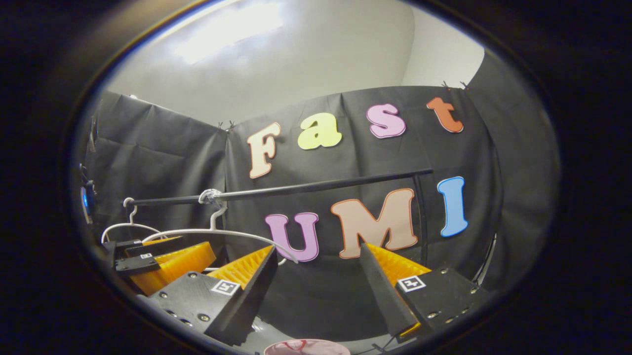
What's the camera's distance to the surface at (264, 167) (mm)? Roughly 833 mm.
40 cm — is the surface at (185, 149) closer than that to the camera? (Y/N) N.
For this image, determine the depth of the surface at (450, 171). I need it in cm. Roughly 54.4 cm.
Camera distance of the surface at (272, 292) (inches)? Roughly 22.6 in.
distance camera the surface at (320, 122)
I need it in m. Roughly 0.839 m.
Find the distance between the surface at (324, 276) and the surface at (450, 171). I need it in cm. Roughly 79.4 cm.
